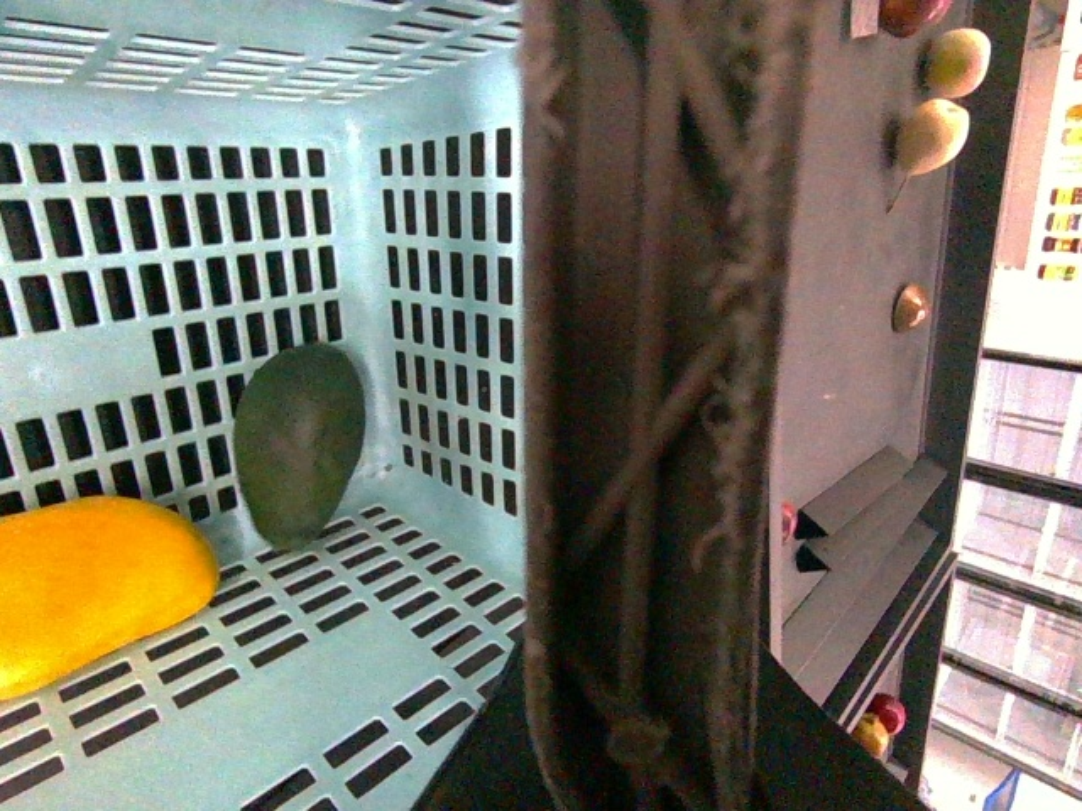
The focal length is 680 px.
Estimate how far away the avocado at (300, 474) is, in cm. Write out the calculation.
Physical size ≈ 9.6 cm
Edge pixels: (300, 347), (300, 548)
Size in the image = 548 − 347 = 201 px
Depth = focal length × physical size ÷ size in the image = 680 × 9.6 ÷ 201 = 32.5 cm
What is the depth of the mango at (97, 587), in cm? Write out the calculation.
Physical size ≈ 6.0 cm
Edge pixels: (76, 501), (113, 652)
Size in the image = √((113 − 76)² + (652 − 501)²) = 155 px
Depth = focal length × physical size ÷ size in the image = 680 × 6.0 ÷ 155 = 26.3 cm
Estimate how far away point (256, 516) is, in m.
0.317
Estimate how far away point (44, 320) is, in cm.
25.3
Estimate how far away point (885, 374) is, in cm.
115.2
